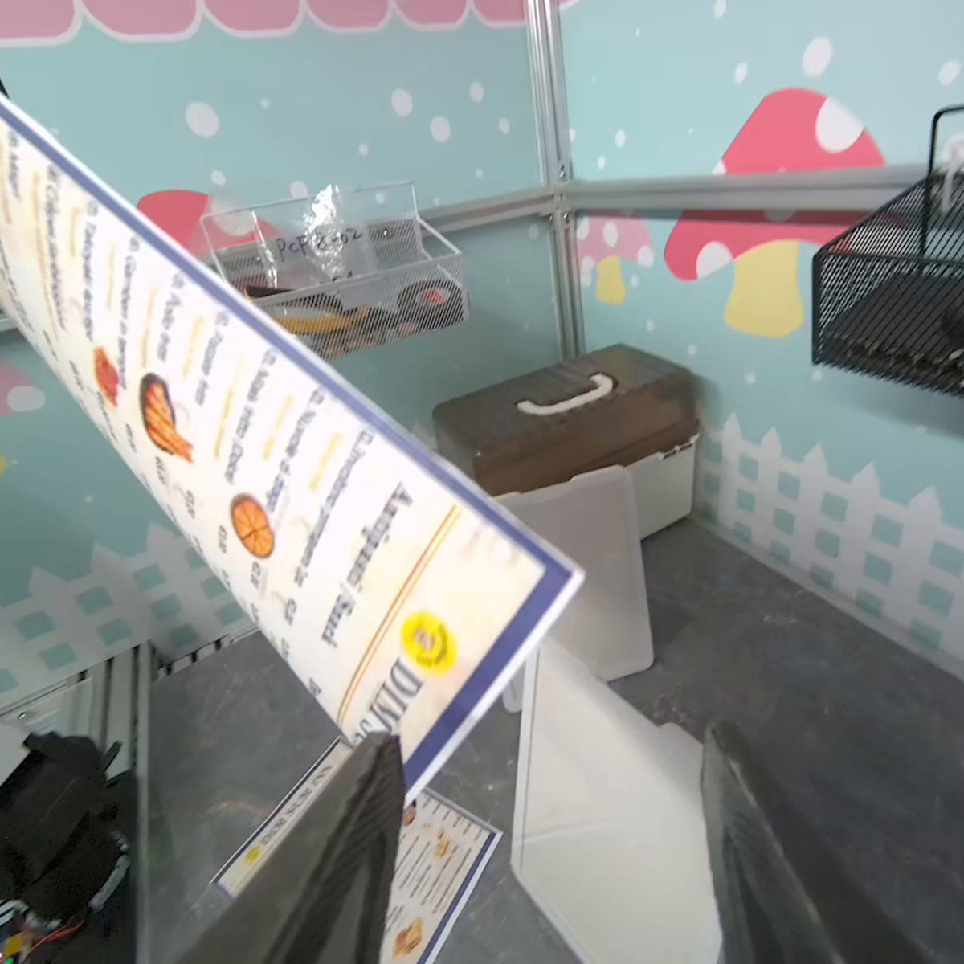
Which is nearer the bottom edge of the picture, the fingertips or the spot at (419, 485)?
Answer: the fingertips
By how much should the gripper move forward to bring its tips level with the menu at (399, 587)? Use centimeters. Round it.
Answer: 4 centimetres
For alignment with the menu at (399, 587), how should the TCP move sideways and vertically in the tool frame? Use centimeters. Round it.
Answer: left 4 centimetres; up 1 centimetre
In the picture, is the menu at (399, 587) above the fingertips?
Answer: yes
